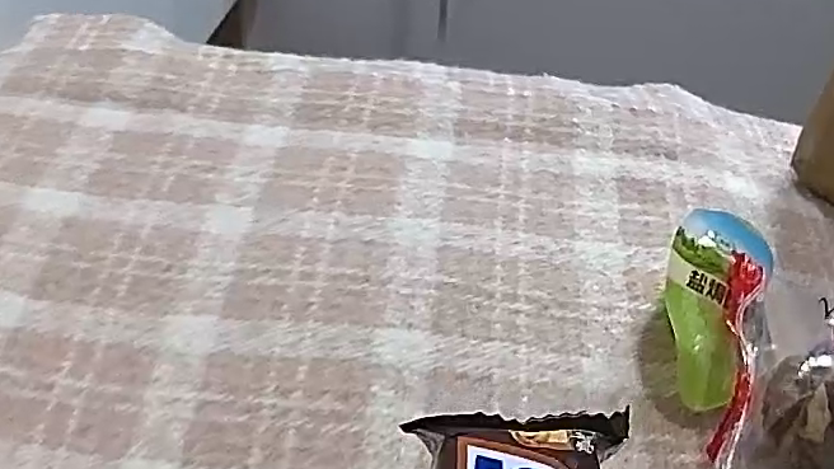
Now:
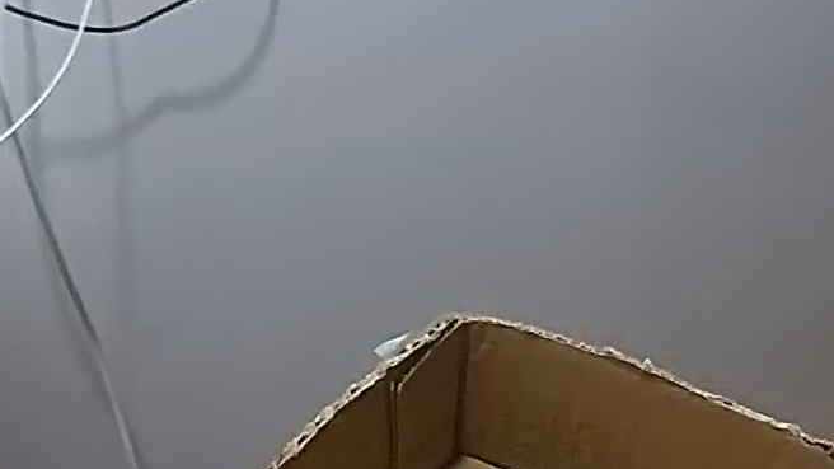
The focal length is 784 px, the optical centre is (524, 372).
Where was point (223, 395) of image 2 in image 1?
hidden
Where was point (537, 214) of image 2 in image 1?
[833, 24]
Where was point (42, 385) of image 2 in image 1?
hidden
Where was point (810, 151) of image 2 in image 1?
out of view
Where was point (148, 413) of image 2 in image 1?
hidden
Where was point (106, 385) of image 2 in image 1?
hidden
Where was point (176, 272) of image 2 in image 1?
out of view
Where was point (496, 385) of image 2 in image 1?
out of view
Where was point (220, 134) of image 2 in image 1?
out of view
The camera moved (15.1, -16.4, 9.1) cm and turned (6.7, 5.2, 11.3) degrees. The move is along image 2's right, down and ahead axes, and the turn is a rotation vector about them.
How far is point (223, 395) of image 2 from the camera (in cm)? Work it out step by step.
Same point in image 1: hidden, so can't triangulate
Depth by eye ~ 63.4 cm
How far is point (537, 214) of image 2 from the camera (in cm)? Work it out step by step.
Same point in image 1: (833, 24)
Lens distortion: too large to triangulate
Depth by eye ~ 58.2 cm
